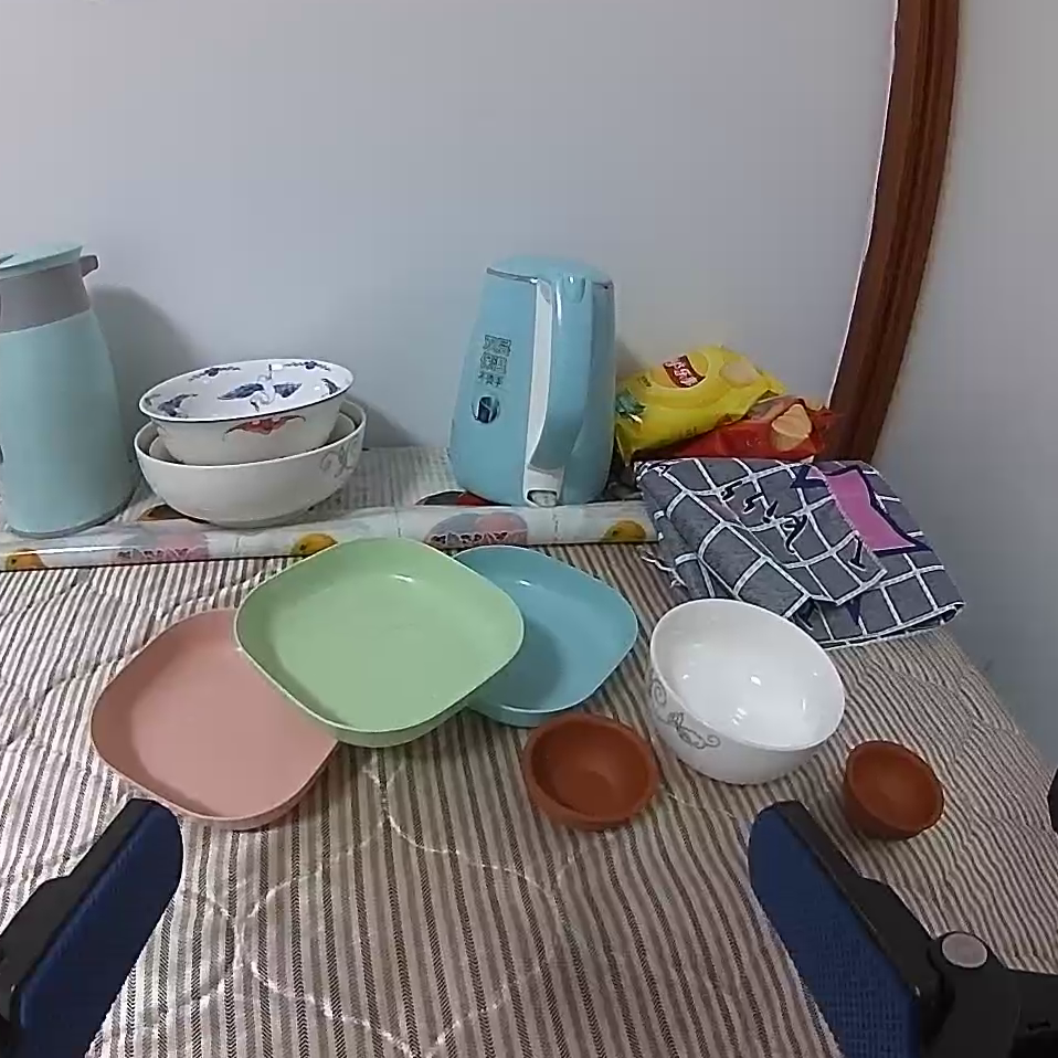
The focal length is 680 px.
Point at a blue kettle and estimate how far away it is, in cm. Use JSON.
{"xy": [530, 440], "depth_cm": 53.0}
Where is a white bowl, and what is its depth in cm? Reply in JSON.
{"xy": [744, 694], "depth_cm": 40.4}
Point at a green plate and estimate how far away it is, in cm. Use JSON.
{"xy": [377, 634], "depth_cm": 40.2}
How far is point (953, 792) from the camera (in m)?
0.368
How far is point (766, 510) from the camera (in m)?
0.525
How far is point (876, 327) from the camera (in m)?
0.645
